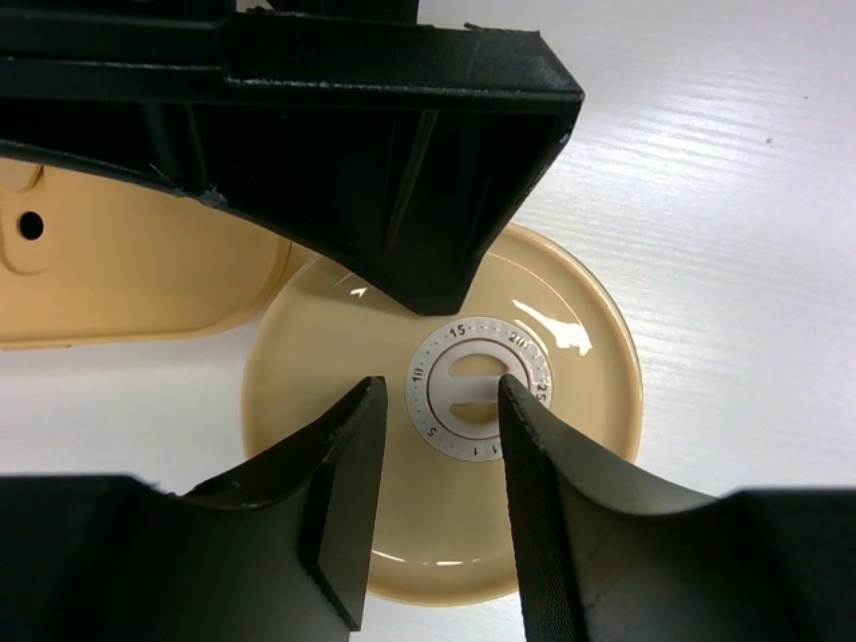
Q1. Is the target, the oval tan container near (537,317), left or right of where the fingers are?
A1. right

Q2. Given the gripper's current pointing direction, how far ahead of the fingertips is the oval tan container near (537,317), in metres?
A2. 0.014 metres

